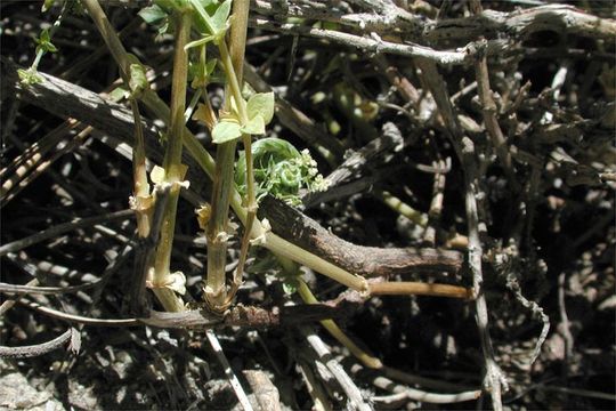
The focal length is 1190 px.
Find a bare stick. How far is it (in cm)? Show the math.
Pixel: (350, 251)
Edges: (259, 212), (455, 270)
Size in the image = √((455 - 259)² + (270 - 212)²) = 204 px
Actual size ≈ 6.5 cm
Distance from the camera = focal length × actual size / size in the image = 1190 × 6.5 / 204 = 37.9 cm
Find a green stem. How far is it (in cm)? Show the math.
Pixel: (172, 168)
Edges: (163, 305), (184, 13)
Size in the image = √((184 - 163)² + (305 - 13)²) = 293 px
Actual size ≈ 7.7 cm
Distance from the camera = focal length × actual size / size in the image = 1190 × 7.7 / 293 = 31.3 cm
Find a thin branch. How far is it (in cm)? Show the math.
Pixel: (380, 43)
Edges: (250, 23), (501, 50)
Size in the image = √((501 - 250)² + (50 - 23)²) = 252 px
Actual size ≈ 7.6 cm
Distance from the camera = focal length × actual size / size in the image = 1190 × 7.6 / 252 = 35.9 cm
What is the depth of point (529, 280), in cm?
43.1
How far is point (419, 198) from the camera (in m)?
0.445
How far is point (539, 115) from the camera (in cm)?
41.3
